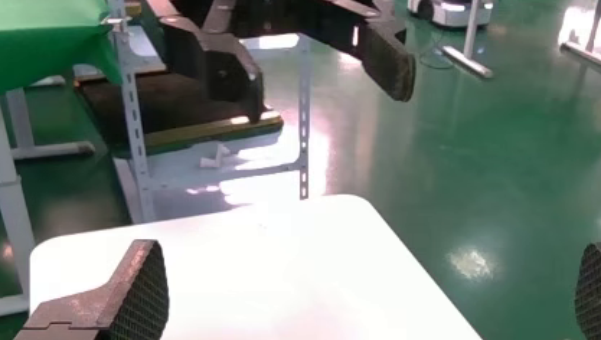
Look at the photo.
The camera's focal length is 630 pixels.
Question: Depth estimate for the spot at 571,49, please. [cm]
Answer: 371.2 cm

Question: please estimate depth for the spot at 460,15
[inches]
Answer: 156.2 in

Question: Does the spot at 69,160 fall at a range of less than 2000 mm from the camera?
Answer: No

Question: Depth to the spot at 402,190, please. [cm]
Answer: 236.6 cm

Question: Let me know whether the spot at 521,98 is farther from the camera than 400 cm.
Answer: No

